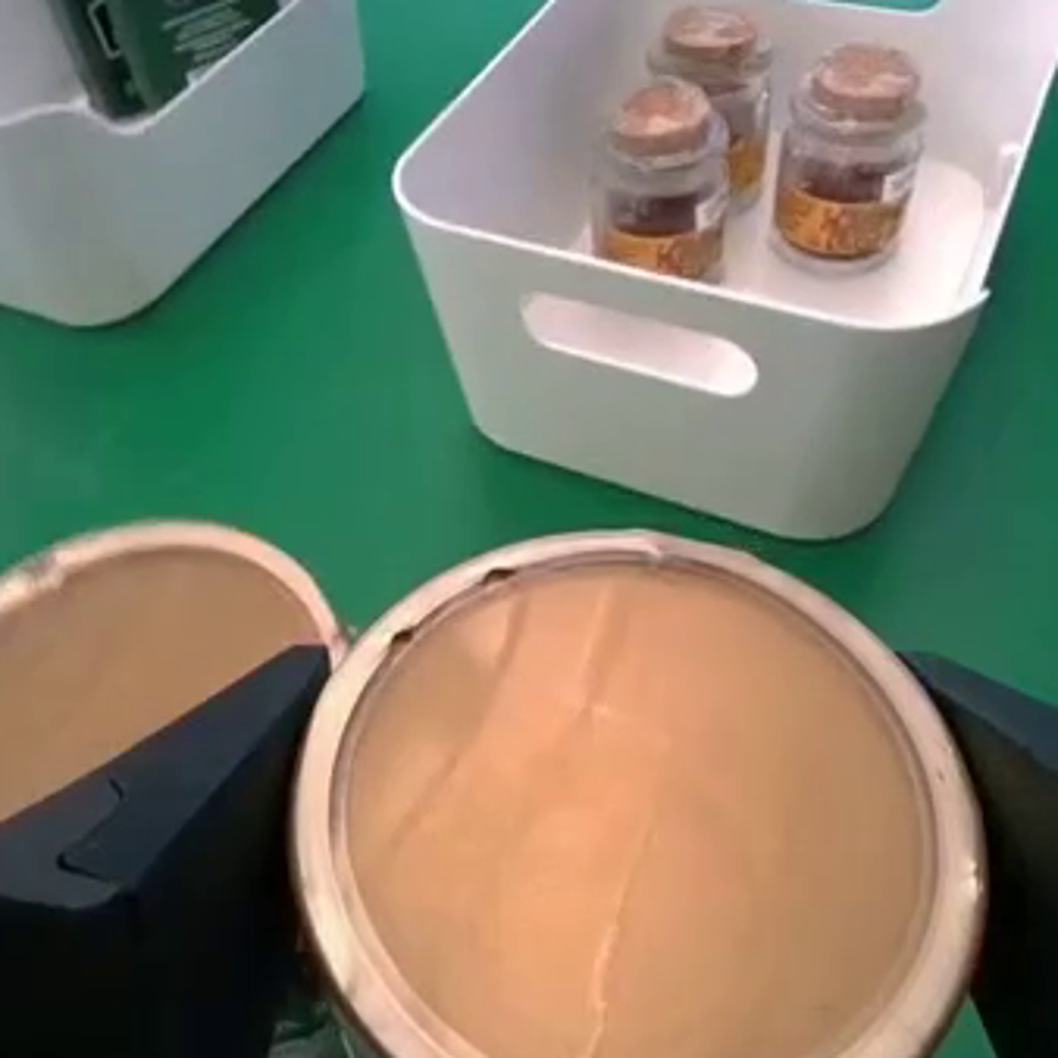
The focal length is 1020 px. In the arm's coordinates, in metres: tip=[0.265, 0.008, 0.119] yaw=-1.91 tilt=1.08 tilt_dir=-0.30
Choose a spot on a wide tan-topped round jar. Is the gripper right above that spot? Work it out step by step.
Wide tan-topped round jar: at (624, 768)
Going straight down, the gripper lands at: (584, 701)
Offset right in the image ~ 0.003 m
Offset up in the image ~ -0.017 m
Image right, in the arm's axes = (cos(yaw), sin(yaw)) = (cos(-1.91), sin(-1.91)) = (-0.333, -0.943)
Image up, in the arm's axes = (-sin(yaw), cos(yaw)) = (0.943, -0.333)
Move = offset right * image right + offset up * image up = 0.003 * (-0.333, -0.943) + (-0.017) * (0.943, -0.333) = (-0.017, 0.003) m
Target = tip + move = (0.265, 0.008) + (-0.017, 0.003) = (0.248, 0.011) m
Distance to move = sqrt((-0.017)**2 + 0.003**2) = 0.017 m
Lined up (within 0.02 m)? 0.017 < 0.02, so yes
